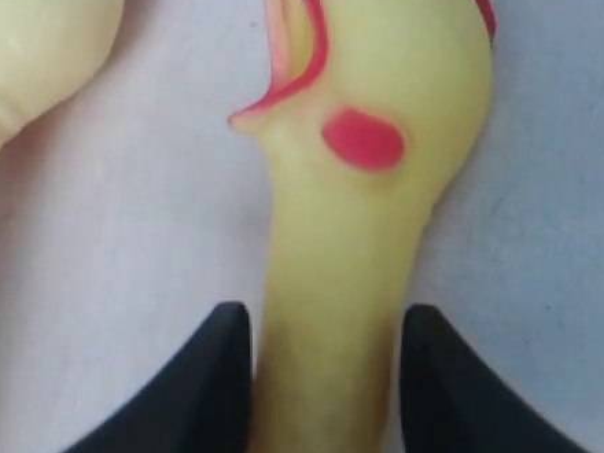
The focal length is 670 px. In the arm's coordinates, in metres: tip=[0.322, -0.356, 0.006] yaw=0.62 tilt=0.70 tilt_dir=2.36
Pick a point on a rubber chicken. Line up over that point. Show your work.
Rubber chicken: at (371, 114)
Where the gripper would land: (331, 352)
Error right in the picture ≈ 0.009 m
Error up in the picture ≈ 0.038 m
Picture right, in the arm's axes = (cos(yaw), sin(yaw)) = (cos(0.62), sin(0.62)) = (0.814, 0.581)
Picture up, in the arm's axes = (-sin(yaw), cos(yaw)) = (-0.581, 0.814)
Move = error right · picture right + error up · picture up = 0.009 · (0.814, 0.581) + 0.038 · (-0.581, 0.814) = (-0.015, 0.036) m
Goal = tip + move = (0.322, -0.356) + (-0.015, 0.036) = (0.307, -0.320) m
Length of the move = √((-0.015)² + 0.036²) = 0.039 m
Lined up before moving (within 0.02 m)? 0.039 ≥ 0.02, so no
